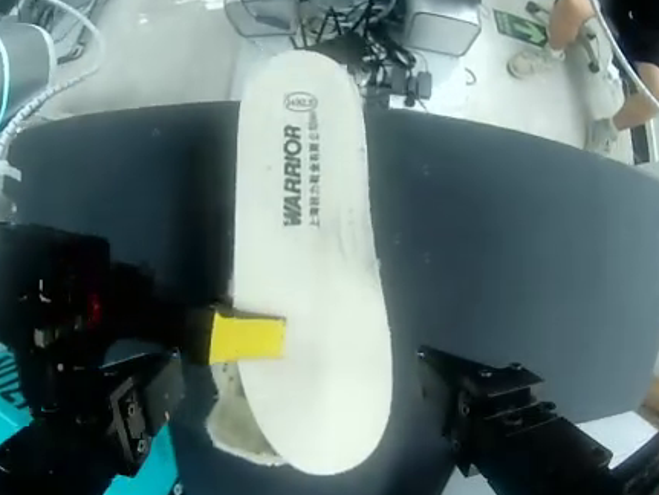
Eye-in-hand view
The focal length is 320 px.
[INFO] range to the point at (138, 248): 13.2 inches
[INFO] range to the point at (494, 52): 38.8 inches
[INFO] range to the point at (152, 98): 41.5 inches
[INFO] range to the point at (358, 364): 6.5 inches
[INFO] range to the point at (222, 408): 9.2 inches
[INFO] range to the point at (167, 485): 12.4 inches
